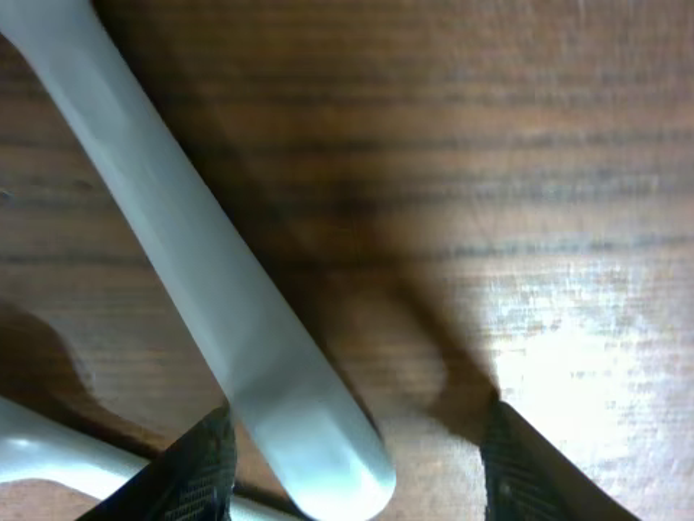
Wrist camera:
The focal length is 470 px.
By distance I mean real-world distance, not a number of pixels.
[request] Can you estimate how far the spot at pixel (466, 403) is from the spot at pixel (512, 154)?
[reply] 5.0 cm.
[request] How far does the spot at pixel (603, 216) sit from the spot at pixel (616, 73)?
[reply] 2.4 cm.
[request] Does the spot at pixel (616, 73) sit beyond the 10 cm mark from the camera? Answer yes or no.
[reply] No.
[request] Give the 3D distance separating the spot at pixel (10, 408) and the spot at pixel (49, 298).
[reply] 2.6 cm.
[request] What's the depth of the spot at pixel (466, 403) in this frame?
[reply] 9.5 cm.
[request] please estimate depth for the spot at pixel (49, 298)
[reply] 8.6 cm.
